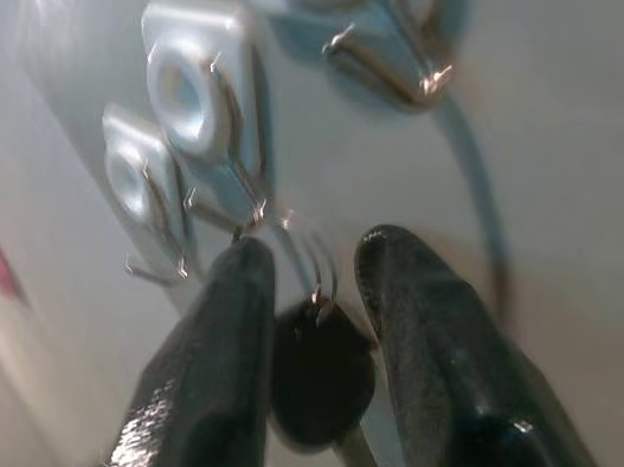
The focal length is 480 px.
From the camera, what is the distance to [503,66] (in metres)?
0.073

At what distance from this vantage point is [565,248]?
0.082 m

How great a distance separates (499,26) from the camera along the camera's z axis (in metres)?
0.071

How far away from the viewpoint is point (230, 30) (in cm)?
10.5

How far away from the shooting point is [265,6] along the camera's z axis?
0.093m

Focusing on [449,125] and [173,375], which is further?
[449,125]

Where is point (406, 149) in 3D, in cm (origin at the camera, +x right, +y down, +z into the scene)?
(1.8, -1.6, 9.2)

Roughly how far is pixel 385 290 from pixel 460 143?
29mm

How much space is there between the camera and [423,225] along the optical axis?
0.322ft

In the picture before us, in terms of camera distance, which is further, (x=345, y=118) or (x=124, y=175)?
(x=124, y=175)

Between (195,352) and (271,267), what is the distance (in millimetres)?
31

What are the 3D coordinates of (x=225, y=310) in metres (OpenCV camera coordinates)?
(-0.013, 0.011, 0.071)

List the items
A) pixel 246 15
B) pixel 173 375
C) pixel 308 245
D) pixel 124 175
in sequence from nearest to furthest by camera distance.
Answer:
pixel 173 375, pixel 246 15, pixel 308 245, pixel 124 175

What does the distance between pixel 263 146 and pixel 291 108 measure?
0.61 inches

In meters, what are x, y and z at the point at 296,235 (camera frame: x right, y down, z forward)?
(-0.004, 0.001, 0.128)

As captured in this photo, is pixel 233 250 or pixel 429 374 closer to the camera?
pixel 429 374

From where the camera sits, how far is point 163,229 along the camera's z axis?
17.7 cm

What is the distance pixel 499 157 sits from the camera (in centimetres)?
8.1

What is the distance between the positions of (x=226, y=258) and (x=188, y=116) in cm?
5.1

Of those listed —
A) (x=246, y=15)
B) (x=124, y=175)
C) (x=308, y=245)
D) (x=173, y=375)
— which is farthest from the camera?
(x=124, y=175)

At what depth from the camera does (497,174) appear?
0.273 ft
